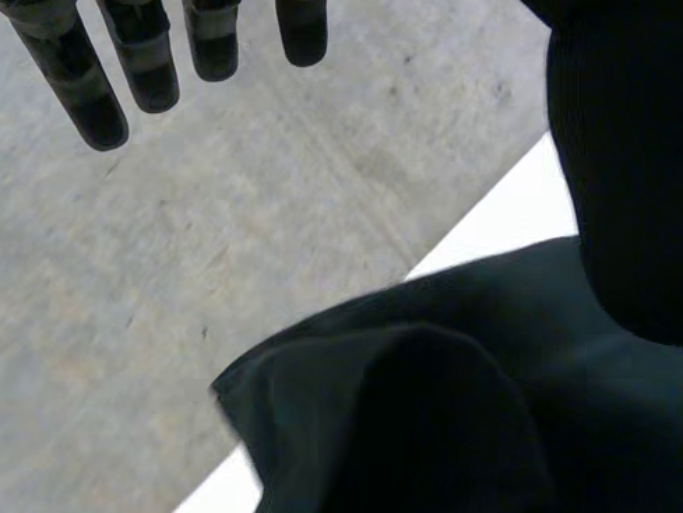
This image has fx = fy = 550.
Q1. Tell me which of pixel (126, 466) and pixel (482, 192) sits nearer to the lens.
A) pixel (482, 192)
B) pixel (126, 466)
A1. B)

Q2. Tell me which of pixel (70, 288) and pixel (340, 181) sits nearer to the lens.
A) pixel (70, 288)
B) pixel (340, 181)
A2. A)

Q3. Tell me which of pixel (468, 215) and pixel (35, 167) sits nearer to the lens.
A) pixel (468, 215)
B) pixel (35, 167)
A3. B)

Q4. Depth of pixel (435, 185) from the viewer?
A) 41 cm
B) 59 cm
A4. B)

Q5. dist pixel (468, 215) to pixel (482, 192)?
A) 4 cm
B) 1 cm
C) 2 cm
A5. A)

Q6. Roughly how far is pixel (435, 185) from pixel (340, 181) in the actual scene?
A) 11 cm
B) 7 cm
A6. A)

